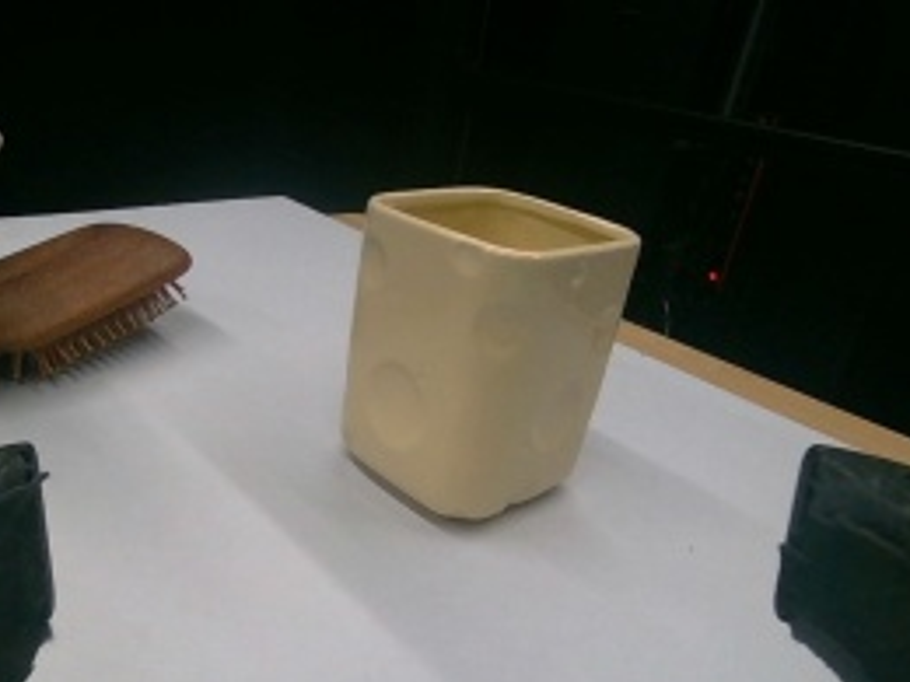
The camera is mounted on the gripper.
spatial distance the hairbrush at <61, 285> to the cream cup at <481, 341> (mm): 218
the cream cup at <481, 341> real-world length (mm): 137
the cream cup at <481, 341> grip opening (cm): 9.6
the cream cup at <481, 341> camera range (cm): 25.2
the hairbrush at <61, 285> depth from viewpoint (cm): 36.5
